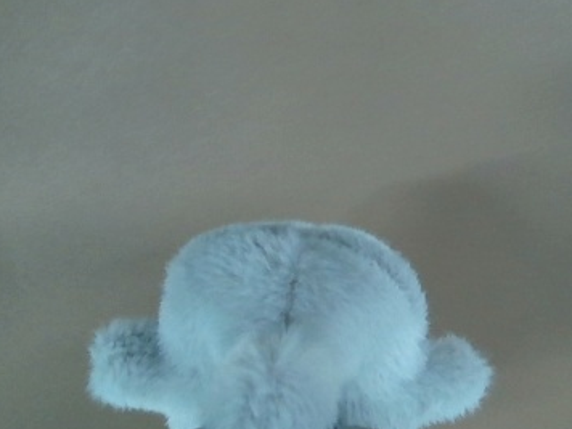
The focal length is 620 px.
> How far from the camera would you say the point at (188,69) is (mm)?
The point at (188,69) sits about 268 millimetres away.
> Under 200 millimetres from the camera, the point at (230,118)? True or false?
false
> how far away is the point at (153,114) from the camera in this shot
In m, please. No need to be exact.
Looks like 0.27 metres.
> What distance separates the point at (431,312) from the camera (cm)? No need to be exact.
Around 28 centimetres.
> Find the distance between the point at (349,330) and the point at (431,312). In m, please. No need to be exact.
Close to 0.14 metres.
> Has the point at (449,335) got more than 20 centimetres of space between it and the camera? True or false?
true
